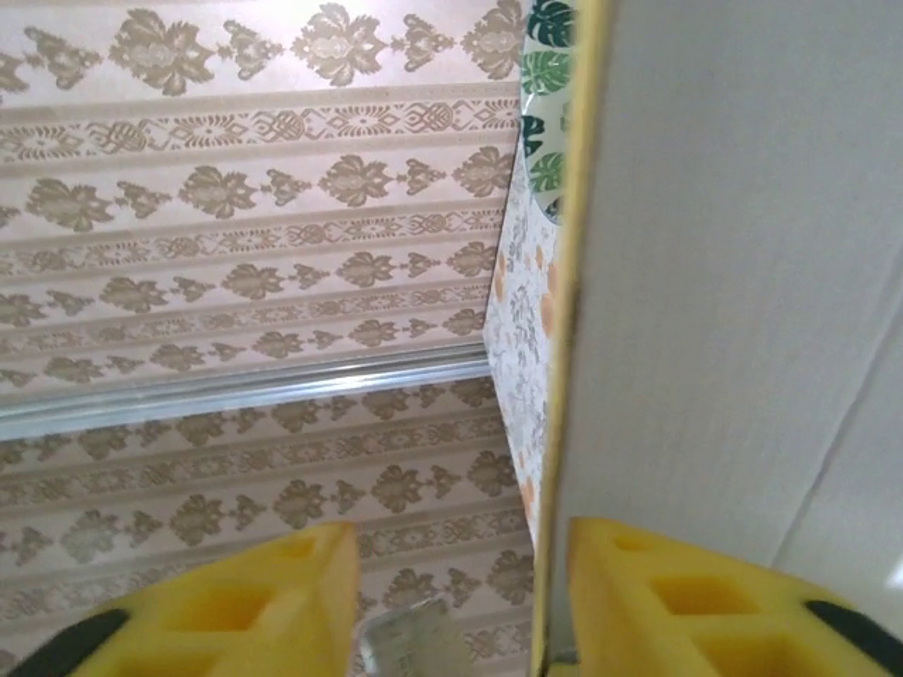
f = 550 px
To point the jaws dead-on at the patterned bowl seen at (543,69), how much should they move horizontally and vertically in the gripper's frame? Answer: 51 mm to the right and 78 mm up.
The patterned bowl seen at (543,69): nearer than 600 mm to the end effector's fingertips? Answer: Yes.
